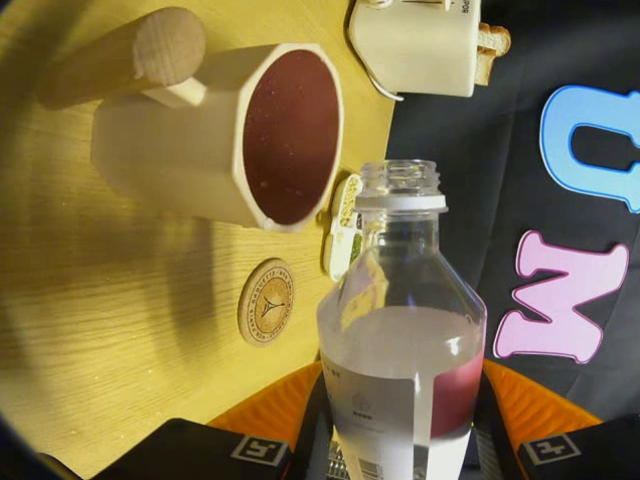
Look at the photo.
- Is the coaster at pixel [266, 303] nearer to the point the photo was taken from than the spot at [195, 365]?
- nope
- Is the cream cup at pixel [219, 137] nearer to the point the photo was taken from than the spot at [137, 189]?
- yep
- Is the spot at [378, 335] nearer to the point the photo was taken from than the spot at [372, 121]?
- yep
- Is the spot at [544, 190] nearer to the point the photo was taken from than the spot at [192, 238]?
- nope
